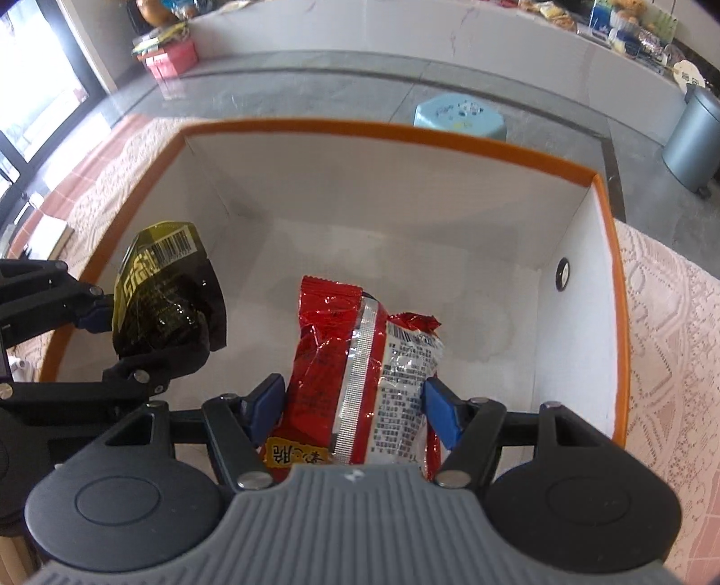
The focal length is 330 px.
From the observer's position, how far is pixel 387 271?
257mm

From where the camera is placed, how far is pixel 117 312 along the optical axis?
133mm

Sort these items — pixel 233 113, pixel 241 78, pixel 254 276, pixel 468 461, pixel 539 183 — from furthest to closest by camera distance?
pixel 241 78 > pixel 233 113 > pixel 254 276 > pixel 539 183 > pixel 468 461

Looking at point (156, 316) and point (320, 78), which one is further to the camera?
point (320, 78)

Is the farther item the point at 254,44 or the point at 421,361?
the point at 254,44

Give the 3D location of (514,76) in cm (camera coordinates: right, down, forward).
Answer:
(63.4, -90.6, 101.3)

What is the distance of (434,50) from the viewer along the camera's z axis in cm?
106.9

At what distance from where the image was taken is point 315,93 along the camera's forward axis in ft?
3.546

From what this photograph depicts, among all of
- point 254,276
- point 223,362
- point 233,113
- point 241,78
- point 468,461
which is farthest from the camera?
point 241,78

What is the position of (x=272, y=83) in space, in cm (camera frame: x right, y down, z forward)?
(-34.7, -91.7, 116.6)

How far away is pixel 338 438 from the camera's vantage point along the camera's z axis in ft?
0.386

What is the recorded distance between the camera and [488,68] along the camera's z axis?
3.404 feet

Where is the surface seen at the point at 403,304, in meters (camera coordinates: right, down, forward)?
(0.035, 0.001, 0.244)

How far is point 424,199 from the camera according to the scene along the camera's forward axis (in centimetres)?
21.5

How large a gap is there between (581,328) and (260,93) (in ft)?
4.640

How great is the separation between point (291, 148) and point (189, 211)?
4.14 inches

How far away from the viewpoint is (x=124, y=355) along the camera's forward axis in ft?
0.441

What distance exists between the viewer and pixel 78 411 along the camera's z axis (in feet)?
0.284

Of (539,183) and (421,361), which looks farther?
(539,183)

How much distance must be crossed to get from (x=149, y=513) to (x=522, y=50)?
1471 mm

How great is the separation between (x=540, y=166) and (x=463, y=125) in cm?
66.0

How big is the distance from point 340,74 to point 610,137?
108.1cm

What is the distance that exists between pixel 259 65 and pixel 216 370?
5.252 feet
